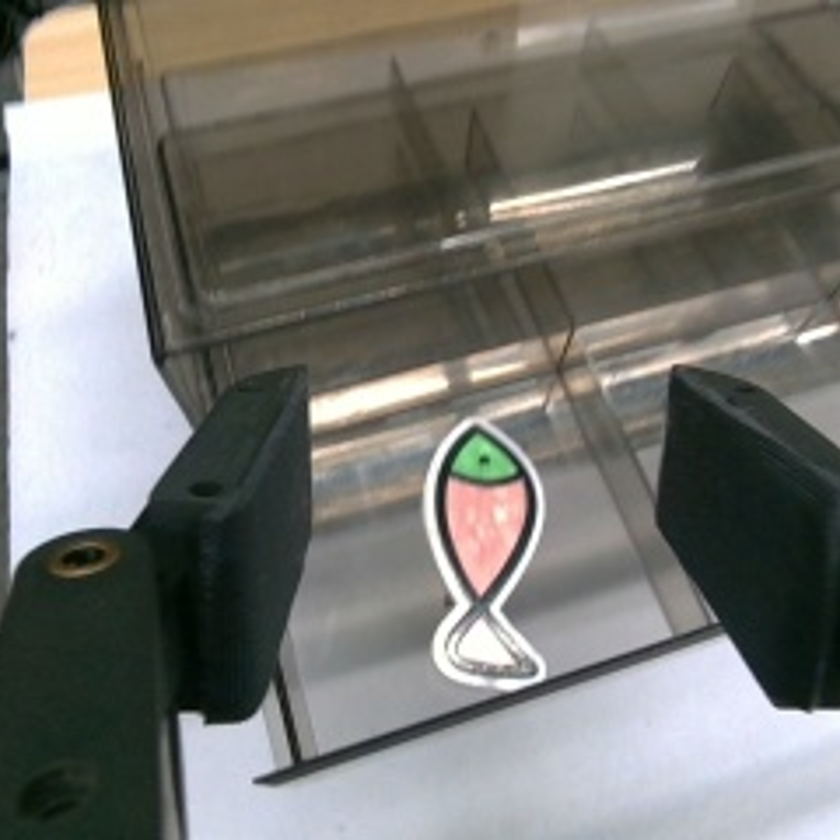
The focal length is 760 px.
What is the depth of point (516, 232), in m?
0.152
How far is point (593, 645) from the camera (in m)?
0.214
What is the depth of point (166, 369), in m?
0.137
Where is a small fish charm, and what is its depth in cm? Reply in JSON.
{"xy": [481, 495], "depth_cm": 15.4}
